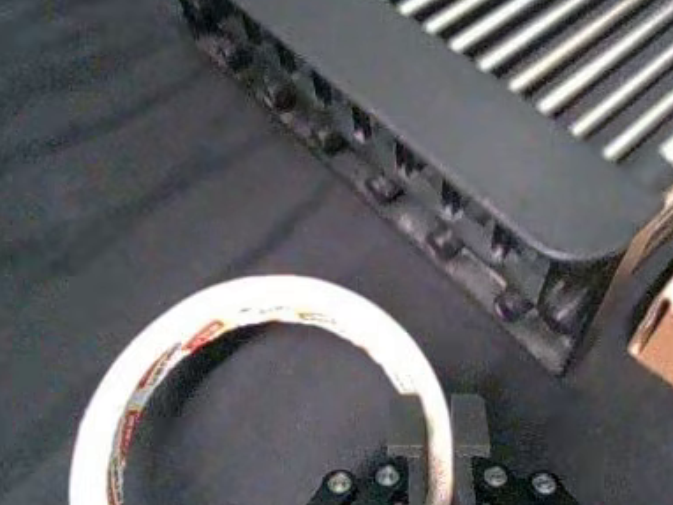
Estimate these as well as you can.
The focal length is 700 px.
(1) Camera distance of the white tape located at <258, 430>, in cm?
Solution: 22.1 cm
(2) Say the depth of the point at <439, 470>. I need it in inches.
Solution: 7.0 in
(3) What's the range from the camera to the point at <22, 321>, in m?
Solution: 0.253 m
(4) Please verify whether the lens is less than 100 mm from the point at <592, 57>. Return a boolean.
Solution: false
